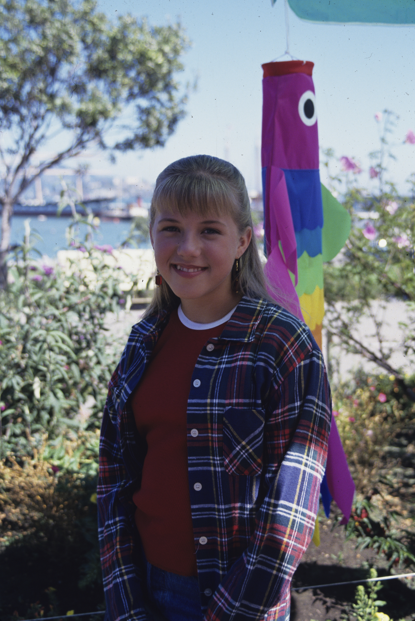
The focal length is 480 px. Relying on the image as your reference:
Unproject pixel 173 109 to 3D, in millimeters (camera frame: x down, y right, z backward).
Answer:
(-2929, -488, -6941)

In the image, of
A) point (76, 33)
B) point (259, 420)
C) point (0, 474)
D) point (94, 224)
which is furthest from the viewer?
point (76, 33)

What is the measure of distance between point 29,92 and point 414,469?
19.8 feet

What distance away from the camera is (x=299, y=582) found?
7.08 feet

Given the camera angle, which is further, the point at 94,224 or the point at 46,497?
the point at 94,224

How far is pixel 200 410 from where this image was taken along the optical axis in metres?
1.05

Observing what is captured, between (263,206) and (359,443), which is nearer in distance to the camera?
(263,206)

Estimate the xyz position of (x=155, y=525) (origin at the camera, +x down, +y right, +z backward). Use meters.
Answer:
(0.50, -0.12, -1.11)

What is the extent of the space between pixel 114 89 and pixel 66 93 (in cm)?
62

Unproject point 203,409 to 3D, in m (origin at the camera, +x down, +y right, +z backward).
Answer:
(0.22, -0.01, -1.05)

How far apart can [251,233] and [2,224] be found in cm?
715

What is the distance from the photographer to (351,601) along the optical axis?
2033mm

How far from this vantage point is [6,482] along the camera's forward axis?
246 centimetres

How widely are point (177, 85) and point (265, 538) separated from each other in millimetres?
6901

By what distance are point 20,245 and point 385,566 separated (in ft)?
8.84

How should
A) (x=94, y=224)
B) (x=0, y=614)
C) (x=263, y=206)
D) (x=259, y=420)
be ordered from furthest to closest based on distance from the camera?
(x=94, y=224)
(x=0, y=614)
(x=263, y=206)
(x=259, y=420)

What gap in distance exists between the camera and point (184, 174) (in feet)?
3.65

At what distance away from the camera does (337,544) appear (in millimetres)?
2395

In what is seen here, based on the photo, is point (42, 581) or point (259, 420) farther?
point (42, 581)

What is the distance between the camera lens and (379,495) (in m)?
2.77

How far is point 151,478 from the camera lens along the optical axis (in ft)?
3.67

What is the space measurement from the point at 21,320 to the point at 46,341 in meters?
0.31

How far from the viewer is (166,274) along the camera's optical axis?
1145mm
